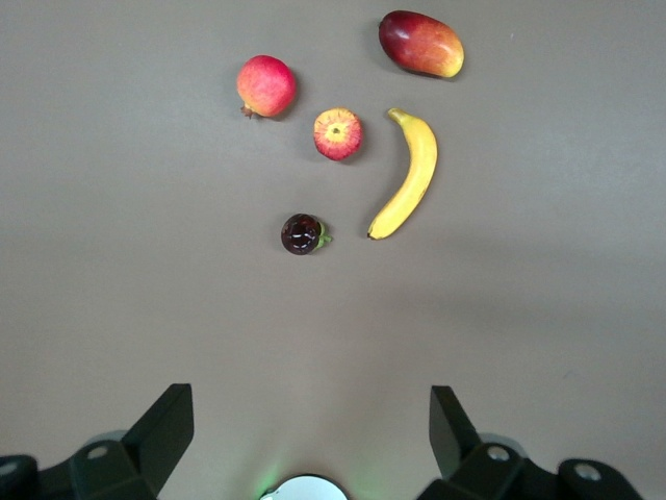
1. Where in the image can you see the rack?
I'd need a view that shows the rack, and this one doesn't.
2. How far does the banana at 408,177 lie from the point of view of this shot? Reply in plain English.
It's 58.1 cm away.
